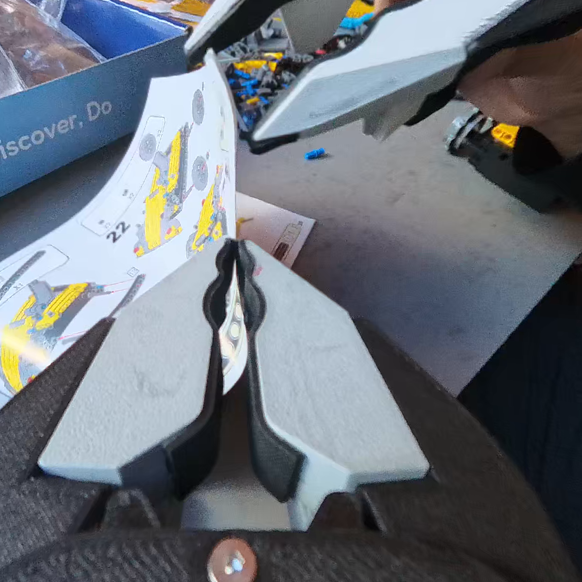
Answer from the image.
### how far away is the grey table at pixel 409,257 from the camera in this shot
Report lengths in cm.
about 27.0 cm

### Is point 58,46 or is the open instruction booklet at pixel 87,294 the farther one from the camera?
point 58,46

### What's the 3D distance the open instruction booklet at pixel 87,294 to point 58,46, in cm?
about 21.6 cm

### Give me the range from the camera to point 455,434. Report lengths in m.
about 0.075 m

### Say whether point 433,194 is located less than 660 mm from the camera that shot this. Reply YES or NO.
YES

